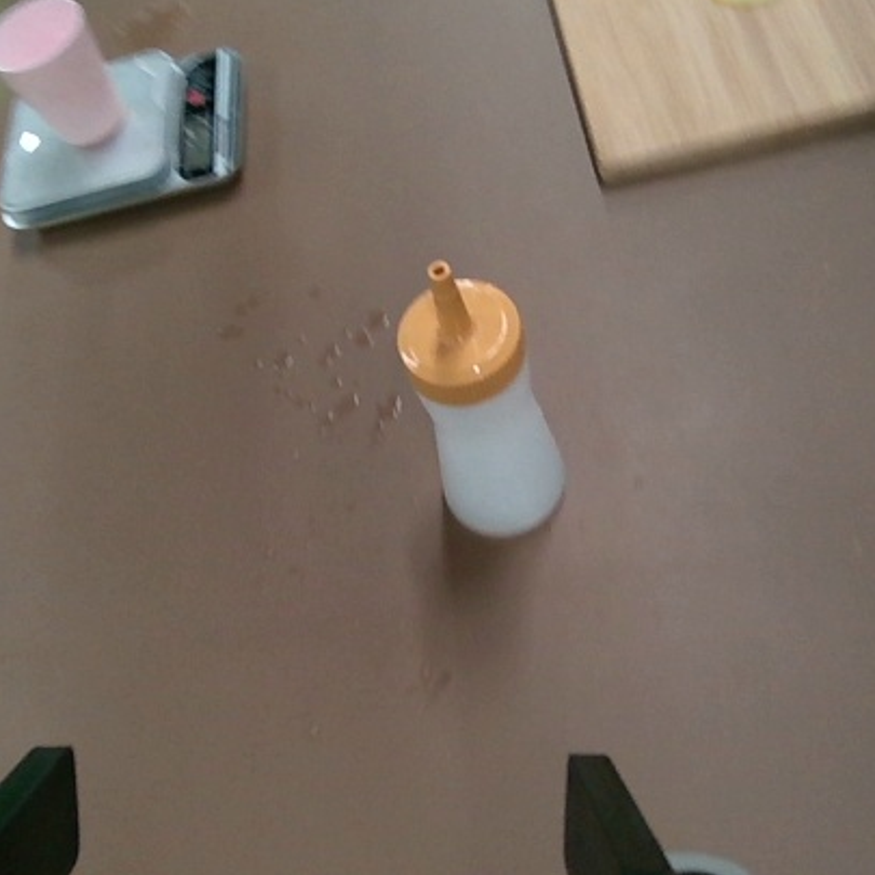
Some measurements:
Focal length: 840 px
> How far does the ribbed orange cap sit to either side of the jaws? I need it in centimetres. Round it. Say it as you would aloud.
right: four centimetres
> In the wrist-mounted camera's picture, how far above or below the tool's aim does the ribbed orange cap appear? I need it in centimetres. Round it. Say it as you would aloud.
up: nine centimetres
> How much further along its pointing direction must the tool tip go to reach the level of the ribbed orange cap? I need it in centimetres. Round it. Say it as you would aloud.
nineteen centimetres
